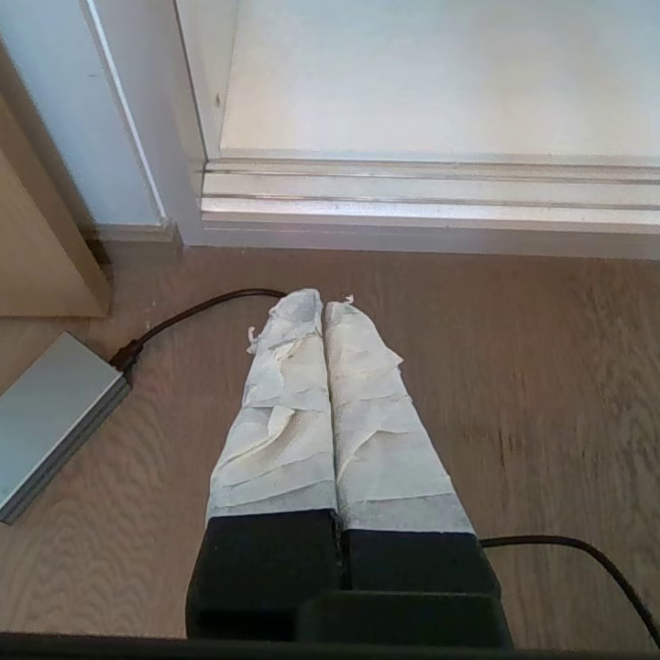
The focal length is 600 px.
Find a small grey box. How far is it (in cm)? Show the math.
Location: (13, 450)
Edge pixels: (3, 395), (68, 458)
Size in the image = √((68 − 3)² + (458 − 395)²) = 91 px
Physical size ≈ 10.8 cm
Depth = focal length × physical size / size in the image = 600 × 10.8 / 91 = 71.2 cm
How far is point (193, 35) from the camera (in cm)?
67.6
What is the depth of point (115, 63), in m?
0.559
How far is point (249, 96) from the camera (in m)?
0.875
